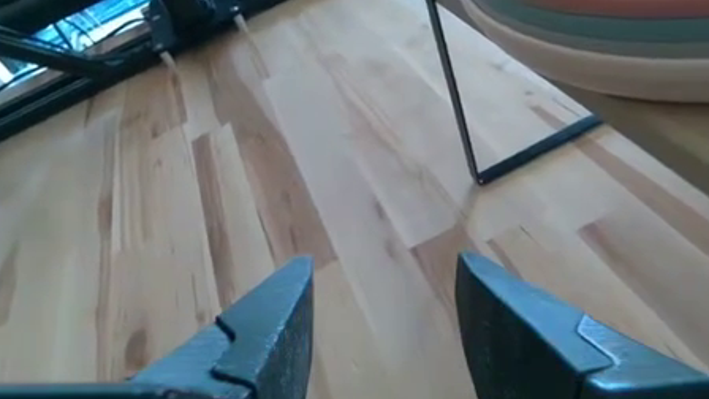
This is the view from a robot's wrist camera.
Input: depth from camera for pixel (29,211)
Output: Estimated at 52.2 centimeters.
Input: How far do you reckon pixel (383,395) is from pixel (43,79)?
Output: It's about 69.6 centimeters.
Input: Give the 3D distance separating pixel (166,45) and pixel (45,11).
Output: Estimated: 43.3 centimeters.
Input: Report the point-to-point distance between pixel (700,368) and pixel (220,174).
Output: Roughly 36.9 centimeters.
Input: Quick one: depth of pixel (45,11)?
Output: Approximately 90.5 centimeters.
